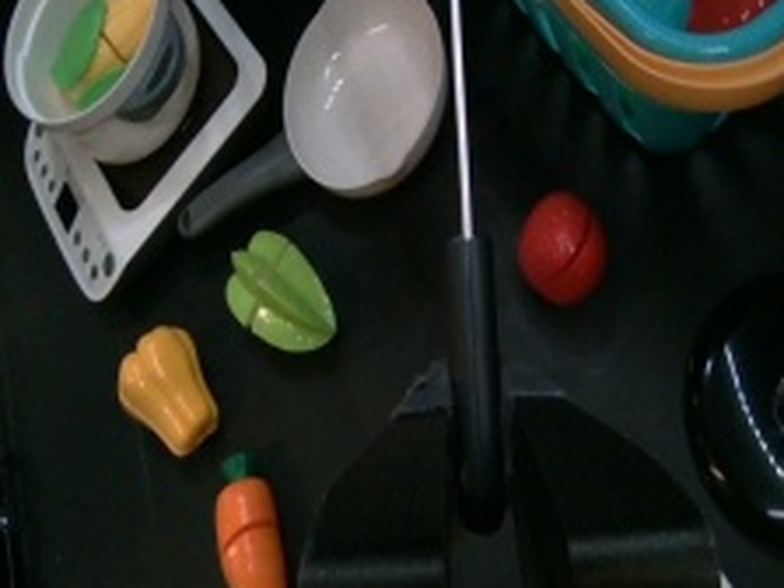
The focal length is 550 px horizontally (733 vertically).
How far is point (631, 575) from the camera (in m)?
0.071
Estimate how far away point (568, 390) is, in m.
0.334
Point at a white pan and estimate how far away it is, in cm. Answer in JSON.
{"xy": [365, 85], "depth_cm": 40.5}
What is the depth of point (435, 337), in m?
0.365
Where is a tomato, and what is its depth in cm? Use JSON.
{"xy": [561, 243], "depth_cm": 31.9}
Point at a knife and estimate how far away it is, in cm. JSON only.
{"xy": [467, 330], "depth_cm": 12.0}
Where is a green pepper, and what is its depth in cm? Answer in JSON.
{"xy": [281, 295], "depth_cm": 37.7}
